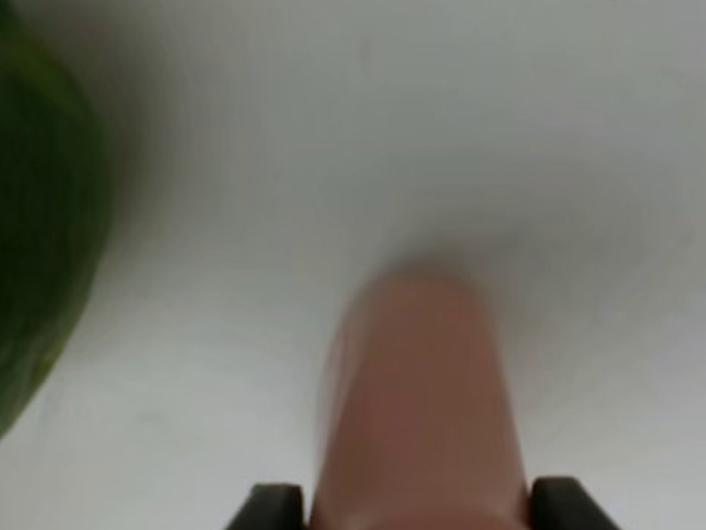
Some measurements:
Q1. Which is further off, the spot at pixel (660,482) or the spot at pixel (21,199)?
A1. spot at pixel (660,482)

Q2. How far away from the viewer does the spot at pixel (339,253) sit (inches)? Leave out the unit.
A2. 7

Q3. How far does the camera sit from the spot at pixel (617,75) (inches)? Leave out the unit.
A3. 6

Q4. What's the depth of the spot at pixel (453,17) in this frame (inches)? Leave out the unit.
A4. 6

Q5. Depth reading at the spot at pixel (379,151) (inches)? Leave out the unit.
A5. 7

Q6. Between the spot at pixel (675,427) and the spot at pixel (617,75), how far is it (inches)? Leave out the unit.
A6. 3

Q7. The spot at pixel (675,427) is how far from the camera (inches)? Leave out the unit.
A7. 7

